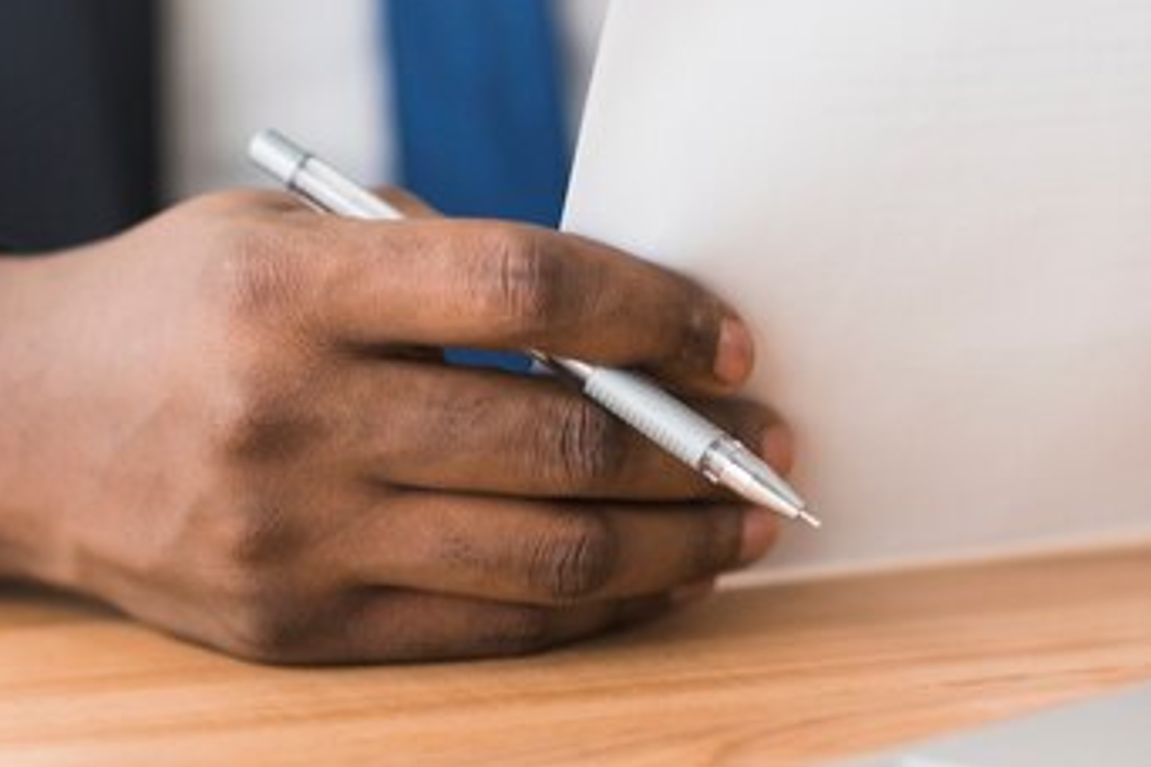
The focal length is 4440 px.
Estimate how far from the lens the silver pen at [587, 378] is. Answer in m. Just the number.
0.864
Where along the depth axis is the spot at pixel [654, 277], counting from the camera (m)? Just the number.
0.839
distance from camera to the spot at pixel [708, 375] (m)? Just the number.
0.849
how about the spot at pixel [631, 375], is it farther than 2 metres from the camera
nope
What distance is the spot at pixel [863, 536] from the camera at (m)? Just the number.
0.931
